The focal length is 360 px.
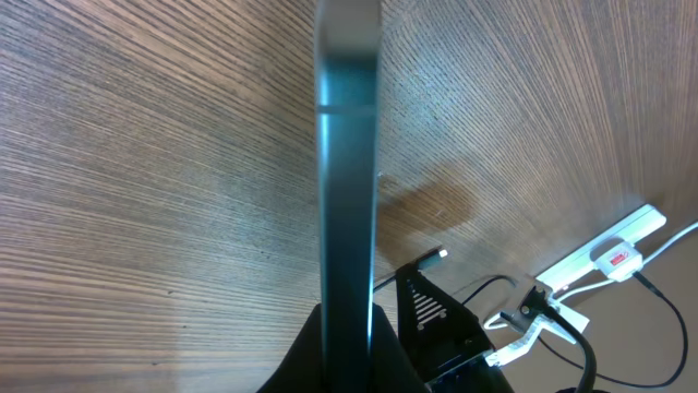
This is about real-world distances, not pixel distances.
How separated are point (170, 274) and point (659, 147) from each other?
46.7 centimetres

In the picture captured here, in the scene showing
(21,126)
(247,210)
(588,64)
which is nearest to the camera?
(21,126)

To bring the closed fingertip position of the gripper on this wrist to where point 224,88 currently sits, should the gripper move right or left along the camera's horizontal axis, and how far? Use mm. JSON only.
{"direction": "left", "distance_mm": 53}

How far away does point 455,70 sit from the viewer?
190 millimetres

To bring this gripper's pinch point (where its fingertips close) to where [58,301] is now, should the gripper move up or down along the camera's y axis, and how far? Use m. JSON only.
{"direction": "down", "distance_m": 0.027}

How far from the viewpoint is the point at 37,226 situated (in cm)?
16.5

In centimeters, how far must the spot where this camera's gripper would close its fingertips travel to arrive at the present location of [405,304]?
22.8

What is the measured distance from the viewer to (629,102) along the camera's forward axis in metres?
0.278

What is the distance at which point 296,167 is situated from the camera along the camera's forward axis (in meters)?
0.199

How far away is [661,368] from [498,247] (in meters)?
0.632

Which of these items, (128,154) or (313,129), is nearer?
(128,154)

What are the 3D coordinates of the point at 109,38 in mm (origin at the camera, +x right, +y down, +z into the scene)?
(-85, -56, 123)

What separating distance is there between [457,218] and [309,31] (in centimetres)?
21.5

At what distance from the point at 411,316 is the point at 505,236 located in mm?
149

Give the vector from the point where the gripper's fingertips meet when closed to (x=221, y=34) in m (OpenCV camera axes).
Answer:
(-0.048, -0.097, 0.040)

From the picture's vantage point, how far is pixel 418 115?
20.4 cm

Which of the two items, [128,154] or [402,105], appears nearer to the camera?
[128,154]

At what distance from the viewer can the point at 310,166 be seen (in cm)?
20.2

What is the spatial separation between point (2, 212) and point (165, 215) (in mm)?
64

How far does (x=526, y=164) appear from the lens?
287mm

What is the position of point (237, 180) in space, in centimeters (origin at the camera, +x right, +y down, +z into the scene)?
(-6.0, -0.9, 18.9)

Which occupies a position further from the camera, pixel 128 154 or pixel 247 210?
pixel 247 210

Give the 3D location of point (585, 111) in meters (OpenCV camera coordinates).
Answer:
(0.178, -0.065, 0.265)

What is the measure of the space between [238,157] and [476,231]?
0.815ft

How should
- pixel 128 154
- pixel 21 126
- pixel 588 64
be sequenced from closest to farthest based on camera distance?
1. pixel 21 126
2. pixel 128 154
3. pixel 588 64

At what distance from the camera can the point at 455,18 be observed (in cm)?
16.8

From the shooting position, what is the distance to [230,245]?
22.5 cm
